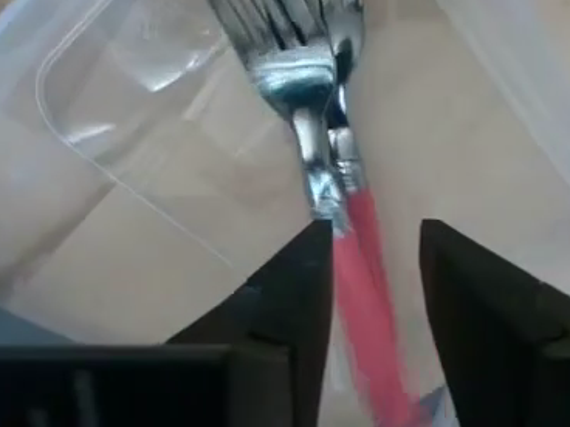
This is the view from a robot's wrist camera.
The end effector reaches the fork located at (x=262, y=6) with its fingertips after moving 3.0cm to the left, 4.7cm up and 4.6cm forward.
